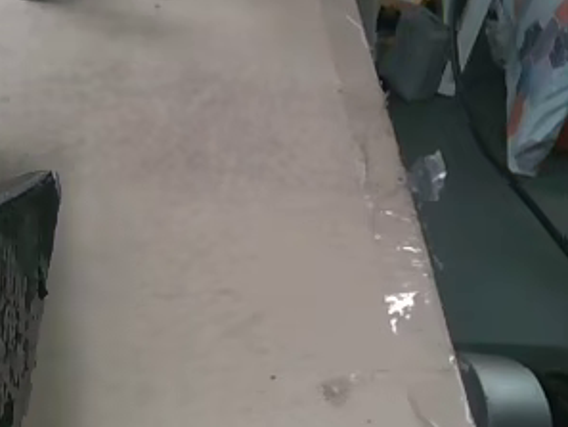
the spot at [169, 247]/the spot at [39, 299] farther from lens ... The spot at [169, 247]
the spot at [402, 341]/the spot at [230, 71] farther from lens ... The spot at [230, 71]
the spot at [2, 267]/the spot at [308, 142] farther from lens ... The spot at [308, 142]
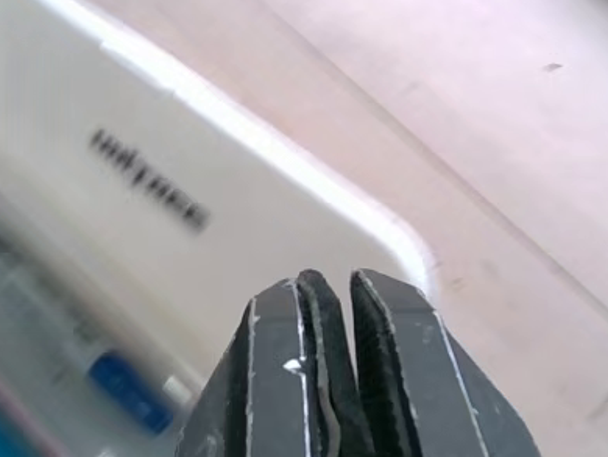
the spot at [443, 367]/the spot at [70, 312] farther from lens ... The spot at [70, 312]
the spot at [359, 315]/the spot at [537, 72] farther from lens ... The spot at [537, 72]
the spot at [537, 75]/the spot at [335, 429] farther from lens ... The spot at [537, 75]
